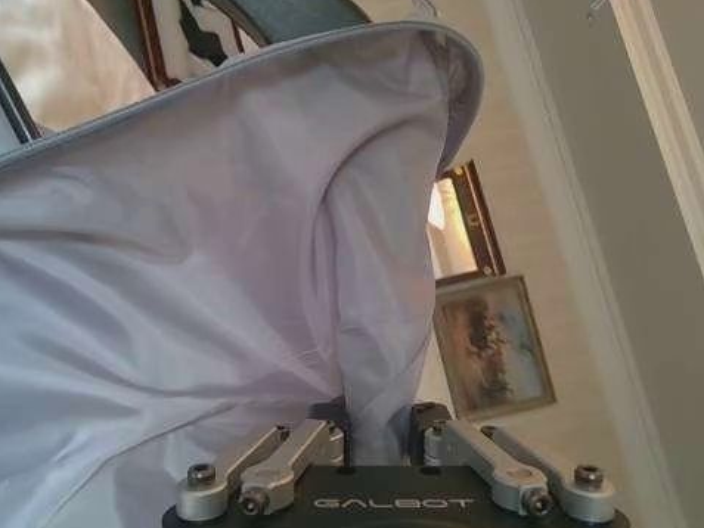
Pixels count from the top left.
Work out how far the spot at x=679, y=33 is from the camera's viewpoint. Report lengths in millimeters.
2587mm.

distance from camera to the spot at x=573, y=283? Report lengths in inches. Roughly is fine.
143in.

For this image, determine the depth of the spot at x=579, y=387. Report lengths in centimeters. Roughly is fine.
352cm.

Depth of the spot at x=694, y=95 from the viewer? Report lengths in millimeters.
2597mm.

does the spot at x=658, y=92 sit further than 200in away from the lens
Nope.

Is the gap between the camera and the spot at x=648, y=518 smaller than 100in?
Nope.

